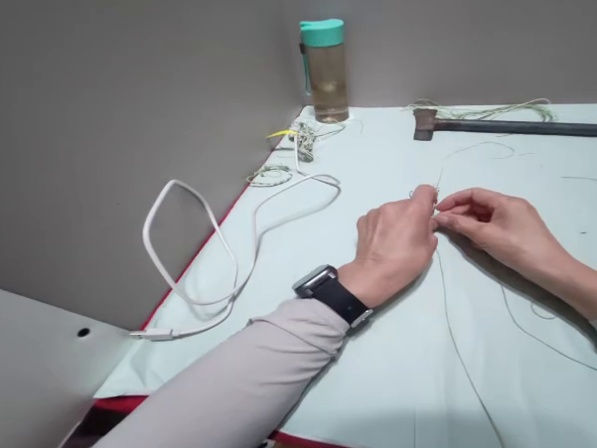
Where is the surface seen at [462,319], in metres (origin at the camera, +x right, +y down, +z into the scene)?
(0.140, 0.108, 0.252)

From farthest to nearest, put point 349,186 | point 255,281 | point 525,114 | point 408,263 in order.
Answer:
point 525,114, point 349,186, point 255,281, point 408,263

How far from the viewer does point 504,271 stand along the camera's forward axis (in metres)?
0.28

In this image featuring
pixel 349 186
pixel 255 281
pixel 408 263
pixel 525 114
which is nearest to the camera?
pixel 408 263

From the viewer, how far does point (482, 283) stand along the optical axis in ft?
0.89

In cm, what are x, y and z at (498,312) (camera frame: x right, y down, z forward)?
(17.2, 10.1, 25.1)

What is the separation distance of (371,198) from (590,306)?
9.83 inches

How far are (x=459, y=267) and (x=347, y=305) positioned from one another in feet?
0.44

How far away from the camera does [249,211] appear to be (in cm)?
39.8

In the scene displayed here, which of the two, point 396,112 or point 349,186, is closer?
point 349,186

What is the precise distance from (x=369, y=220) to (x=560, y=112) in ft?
1.54

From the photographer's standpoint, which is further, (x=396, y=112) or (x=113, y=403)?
(x=396, y=112)

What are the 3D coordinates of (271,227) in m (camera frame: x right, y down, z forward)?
(-0.030, 0.006, 0.371)

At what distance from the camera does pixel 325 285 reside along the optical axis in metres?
0.24

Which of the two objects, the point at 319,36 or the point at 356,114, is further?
the point at 356,114

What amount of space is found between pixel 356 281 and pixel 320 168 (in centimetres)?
26.4

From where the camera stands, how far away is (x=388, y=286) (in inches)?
9.40

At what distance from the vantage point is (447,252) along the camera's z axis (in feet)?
1.00

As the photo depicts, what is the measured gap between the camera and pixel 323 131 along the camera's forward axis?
1.714 ft

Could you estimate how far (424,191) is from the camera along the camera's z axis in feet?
0.90

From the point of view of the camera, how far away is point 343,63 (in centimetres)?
47.1

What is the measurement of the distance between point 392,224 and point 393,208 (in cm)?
1.9

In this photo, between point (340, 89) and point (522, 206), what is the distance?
1.291ft
